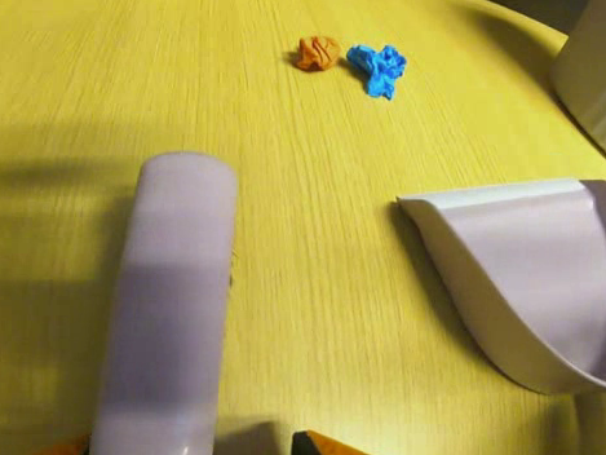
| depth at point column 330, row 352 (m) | 0.185 |
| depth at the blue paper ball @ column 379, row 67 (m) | 0.284 |
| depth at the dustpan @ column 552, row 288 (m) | 0.237 |
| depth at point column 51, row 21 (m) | 0.260 |
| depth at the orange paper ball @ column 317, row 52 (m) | 0.270 |
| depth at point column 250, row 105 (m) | 0.250 |
